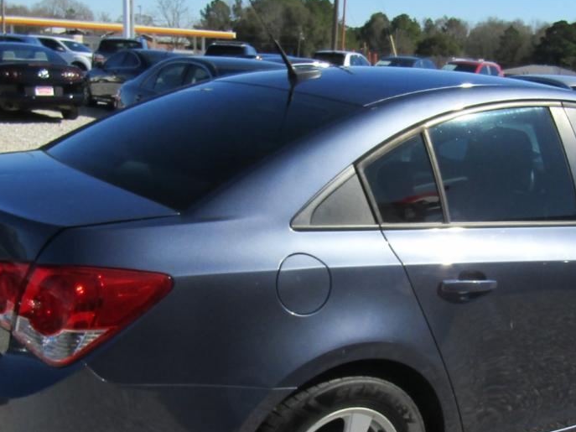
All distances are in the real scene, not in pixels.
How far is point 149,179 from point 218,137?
0.30 meters

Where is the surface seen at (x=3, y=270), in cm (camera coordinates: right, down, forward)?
(-80, 16, 262)

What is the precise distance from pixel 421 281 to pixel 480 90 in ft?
2.89

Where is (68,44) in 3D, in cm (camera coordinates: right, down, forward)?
(-841, -657, 3651)

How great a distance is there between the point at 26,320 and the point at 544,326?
1760 millimetres

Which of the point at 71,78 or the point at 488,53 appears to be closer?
the point at 71,78

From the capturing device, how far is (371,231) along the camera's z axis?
9.32 ft

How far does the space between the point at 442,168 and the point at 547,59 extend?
7185 centimetres

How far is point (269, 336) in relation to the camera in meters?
2.57

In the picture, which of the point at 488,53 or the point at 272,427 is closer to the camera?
the point at 272,427

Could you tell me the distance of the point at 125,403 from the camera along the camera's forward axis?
2.48 m

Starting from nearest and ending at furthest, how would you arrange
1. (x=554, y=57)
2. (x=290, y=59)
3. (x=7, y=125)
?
(x=290, y=59)
(x=7, y=125)
(x=554, y=57)

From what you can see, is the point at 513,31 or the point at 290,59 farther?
the point at 513,31

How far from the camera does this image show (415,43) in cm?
7824

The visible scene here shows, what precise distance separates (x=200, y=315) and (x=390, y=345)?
2.02ft

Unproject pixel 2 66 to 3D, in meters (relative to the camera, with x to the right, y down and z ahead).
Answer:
(-5.02, -2.61, 16.81)

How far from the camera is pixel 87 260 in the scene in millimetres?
2475

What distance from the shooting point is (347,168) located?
2.88 m

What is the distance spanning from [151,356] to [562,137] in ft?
6.03

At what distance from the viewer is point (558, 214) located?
3.32m

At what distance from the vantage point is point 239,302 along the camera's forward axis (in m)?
2.55

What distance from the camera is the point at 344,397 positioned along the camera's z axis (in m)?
2.70

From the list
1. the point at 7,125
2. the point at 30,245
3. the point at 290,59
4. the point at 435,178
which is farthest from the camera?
the point at 7,125
